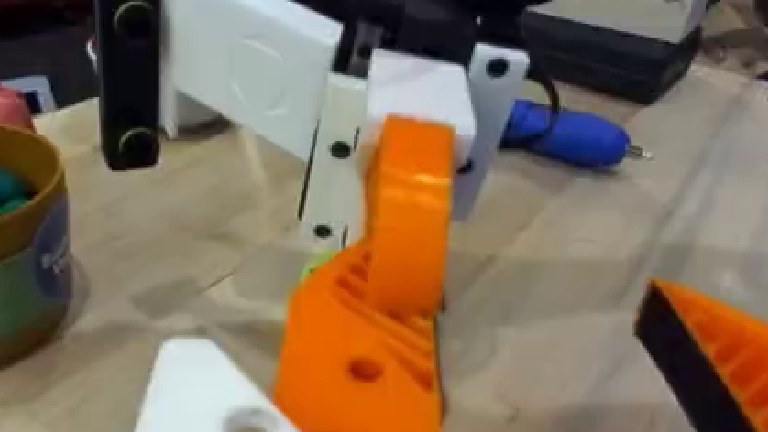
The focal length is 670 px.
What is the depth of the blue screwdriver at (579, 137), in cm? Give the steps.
Actual size ≈ 4.4 cm
Edges: (573, 163), (585, 115)
Size in the image = √((585 - 573)² + (163 - 115)²) = 49 px
Depth = focal length · actual size / size in the image = 670 · 4.4 / 49 = 60.2 cm
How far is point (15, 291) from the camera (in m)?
0.359
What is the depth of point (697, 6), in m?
0.757
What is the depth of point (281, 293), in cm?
45.3
